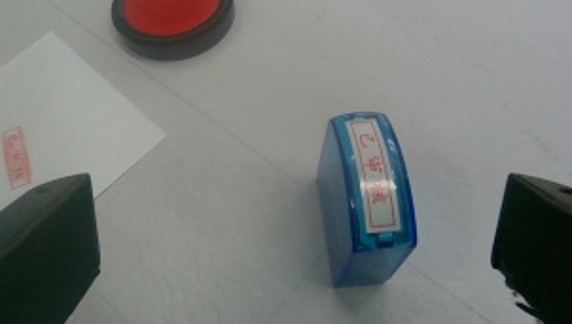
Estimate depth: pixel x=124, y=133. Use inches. 7.9 inches
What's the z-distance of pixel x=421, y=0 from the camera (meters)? 0.238 meters
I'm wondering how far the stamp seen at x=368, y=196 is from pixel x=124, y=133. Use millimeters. 133 millimeters
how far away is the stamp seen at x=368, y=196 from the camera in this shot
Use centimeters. 12.4 centimeters
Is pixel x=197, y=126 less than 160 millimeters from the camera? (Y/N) N
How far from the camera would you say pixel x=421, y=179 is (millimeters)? 188 millimeters
